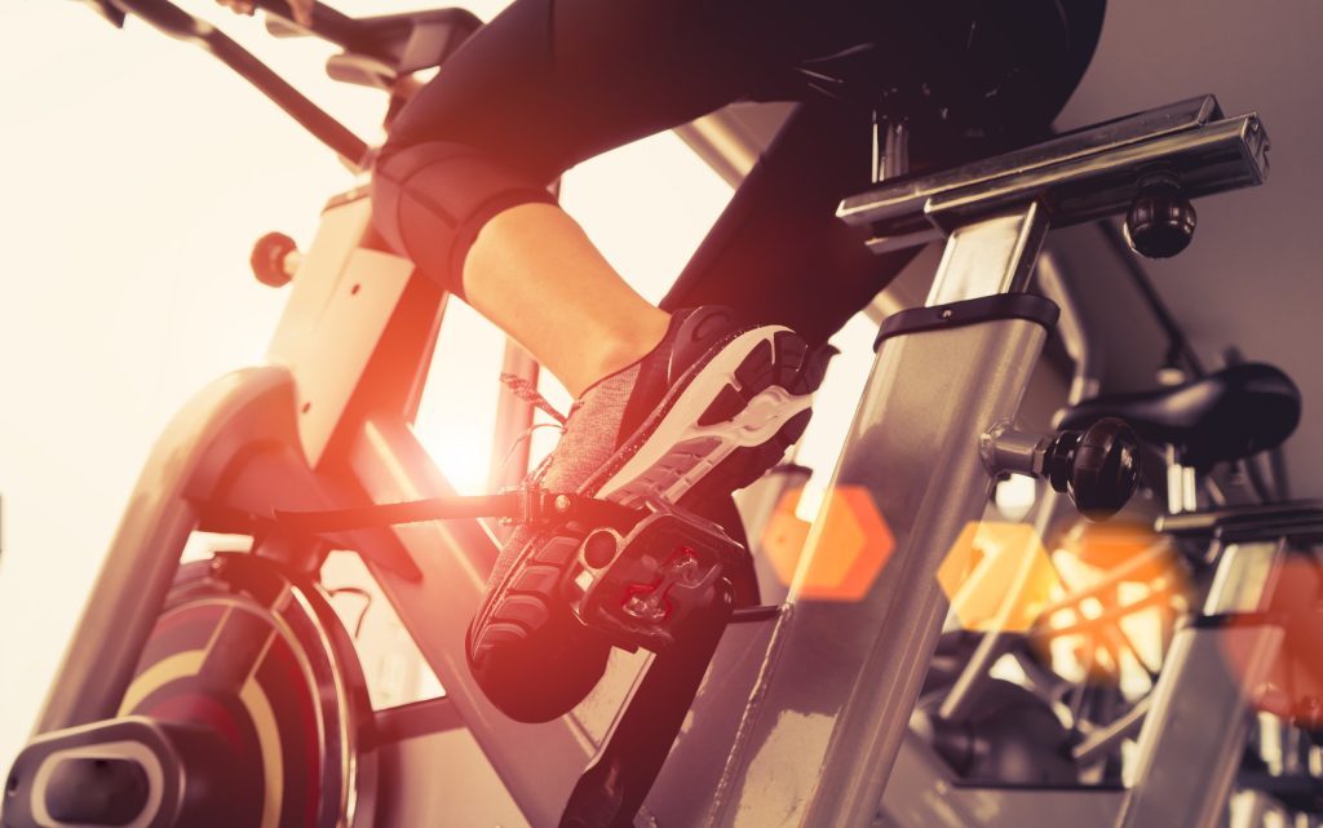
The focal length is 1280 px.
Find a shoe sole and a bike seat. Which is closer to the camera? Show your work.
Shoe sole: at (673, 460), depth ≈ 68.4 cm
Bike seat: at (1206, 412), depth ≈ 139.4 cm
Depths: 68.4 < 139.4
Closer: shoe sole
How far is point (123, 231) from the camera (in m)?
1.406
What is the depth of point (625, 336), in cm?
73.0
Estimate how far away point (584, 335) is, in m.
0.744
